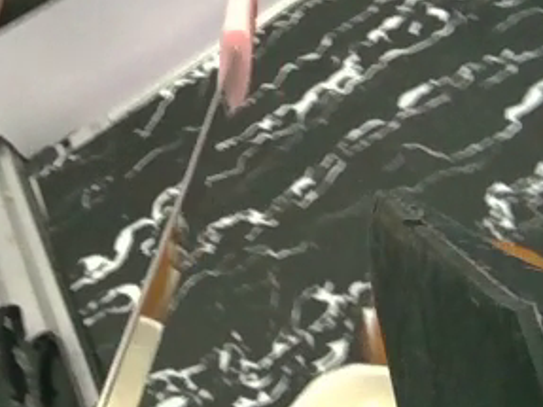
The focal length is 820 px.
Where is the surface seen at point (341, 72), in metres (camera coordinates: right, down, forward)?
(0.051, -0.099, 0.622)

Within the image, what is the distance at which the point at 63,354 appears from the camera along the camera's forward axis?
571 millimetres

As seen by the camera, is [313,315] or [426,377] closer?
[426,377]

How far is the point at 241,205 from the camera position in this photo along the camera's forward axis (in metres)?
0.590

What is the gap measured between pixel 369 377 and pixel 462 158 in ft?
0.715

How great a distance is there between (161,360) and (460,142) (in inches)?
9.59

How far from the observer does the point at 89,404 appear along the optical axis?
543mm

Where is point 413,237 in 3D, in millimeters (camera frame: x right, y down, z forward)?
(21, 5, 126)

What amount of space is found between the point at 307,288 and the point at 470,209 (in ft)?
0.371

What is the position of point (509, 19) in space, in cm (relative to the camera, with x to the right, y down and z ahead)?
(16.8, -13.2, 59.5)

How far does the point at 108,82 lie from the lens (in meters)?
0.718

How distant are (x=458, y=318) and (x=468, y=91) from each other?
1.601ft

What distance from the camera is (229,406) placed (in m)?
0.517

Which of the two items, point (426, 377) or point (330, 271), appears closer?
point (426, 377)

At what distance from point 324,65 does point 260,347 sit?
0.739 feet

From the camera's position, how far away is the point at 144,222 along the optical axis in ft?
2.003

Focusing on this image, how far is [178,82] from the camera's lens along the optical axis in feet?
2.211

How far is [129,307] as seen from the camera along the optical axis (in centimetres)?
57.6

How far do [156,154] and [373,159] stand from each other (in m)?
0.175

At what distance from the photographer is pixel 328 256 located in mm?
547
